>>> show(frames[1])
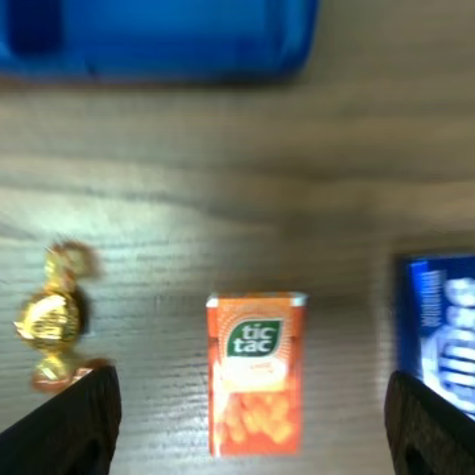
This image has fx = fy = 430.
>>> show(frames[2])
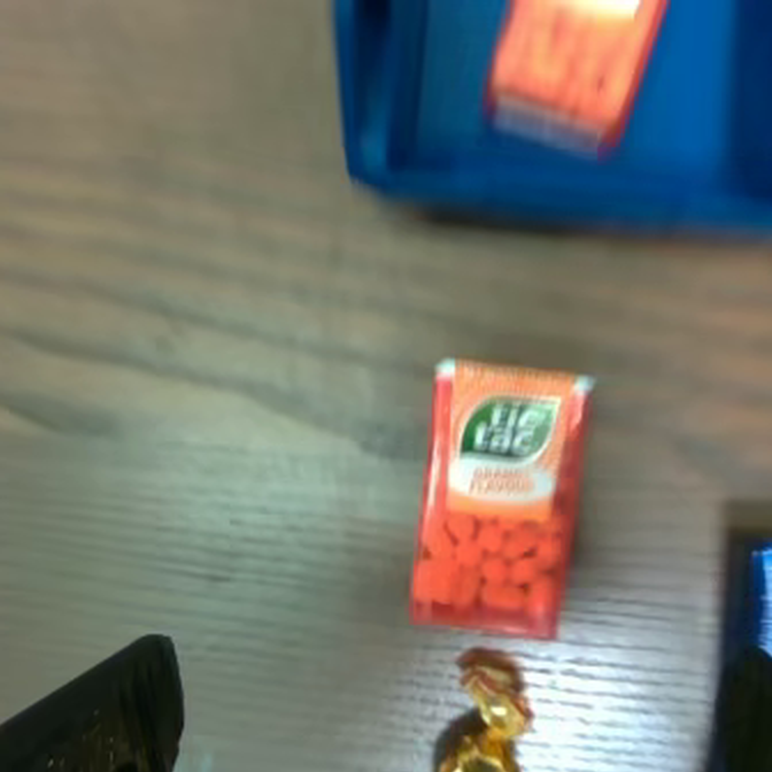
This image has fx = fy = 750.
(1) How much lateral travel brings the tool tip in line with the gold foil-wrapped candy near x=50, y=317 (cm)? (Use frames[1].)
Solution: 8.2 cm left
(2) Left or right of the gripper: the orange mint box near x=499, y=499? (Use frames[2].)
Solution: right
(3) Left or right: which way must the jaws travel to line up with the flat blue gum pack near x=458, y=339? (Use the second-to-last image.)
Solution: right
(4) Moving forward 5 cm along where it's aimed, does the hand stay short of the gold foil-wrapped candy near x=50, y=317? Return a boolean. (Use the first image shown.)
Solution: true
